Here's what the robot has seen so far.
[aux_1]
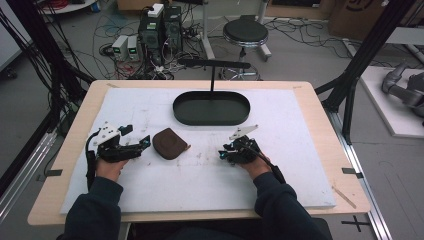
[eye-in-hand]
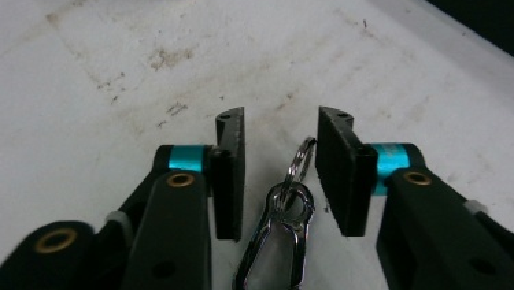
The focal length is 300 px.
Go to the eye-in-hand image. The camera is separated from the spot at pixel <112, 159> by 5 inches.
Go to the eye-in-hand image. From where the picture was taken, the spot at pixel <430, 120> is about 5 inches away.
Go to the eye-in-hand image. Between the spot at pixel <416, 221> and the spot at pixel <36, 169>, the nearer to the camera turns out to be the spot at pixel <416, 221>.
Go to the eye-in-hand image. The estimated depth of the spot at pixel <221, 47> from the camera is 6 inches.
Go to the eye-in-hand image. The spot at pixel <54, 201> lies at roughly 5 inches from the camera.
